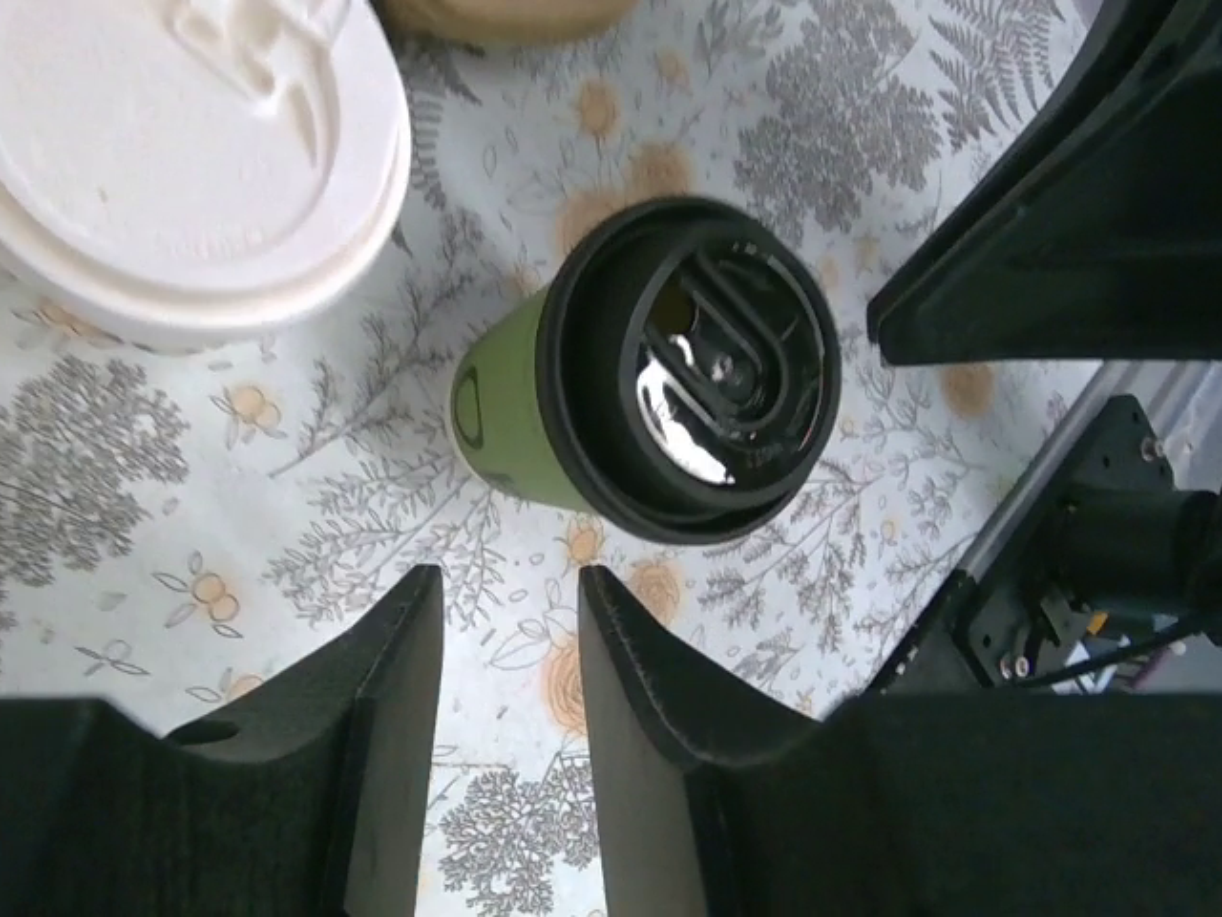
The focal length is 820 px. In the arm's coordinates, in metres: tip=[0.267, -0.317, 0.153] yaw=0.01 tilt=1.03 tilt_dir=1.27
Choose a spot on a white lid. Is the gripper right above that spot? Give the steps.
White lid: pixel (186, 125)
Where the gripper would land: (323, 553)
Gap right in the picture: about -0.056 m
Gap up in the picture: about 0.082 m
Picture right, in the arm's axes = (cos(yaw), sin(yaw)) = (cos(0.01), sin(0.01)) = (1.000, 0.010)
Picture up, in the arm's axes = (-sin(yaw), cos(yaw)) = (-0.010, 1.000)
Move = gap right * picture right + gap up * picture up = -0.056 * (1.000, 0.010) + 0.082 * (-0.010, 1.000) = (-0.057, 0.081) m
New position = tip + move = (0.267, -0.317) + (-0.057, 0.081) = (0.210, -0.236) m
Distance to move = sqrt((-0.057)^2 + 0.081^2) = 0.099 m
Lined up (within 0.02 m)? 0.099 >= 0.02, so no
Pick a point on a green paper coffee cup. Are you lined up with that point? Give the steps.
Green paper coffee cup: pixel (648, 390)
Where the gripper would land: (323, 553)
Gap right in the picture: about 0.047 m
Gap up in the picture: about 0.040 m
Picture right, in the arm's axes = (cos(yaw), sin(yaw)) = (cos(0.01), sin(0.01)) = (1.000, 0.010)
Picture up, in the arm's axes = (-sin(yaw), cos(yaw)) = (-0.010, 1.000)
Move = gap right * picture right + gap up * picture up = 0.047 * (1.000, 0.010) + 0.040 * (-0.010, 1.000) = (0.047, 0.040) m
New position = tip + move = (0.267, -0.317) + (0.047, 0.040) = (0.314, -0.277) m
Distance to move = sqrt(0.047^2 + 0.040^2) = 0.062 m
Lined up (within 0.02 m)? 0.062 >= 0.02, so no
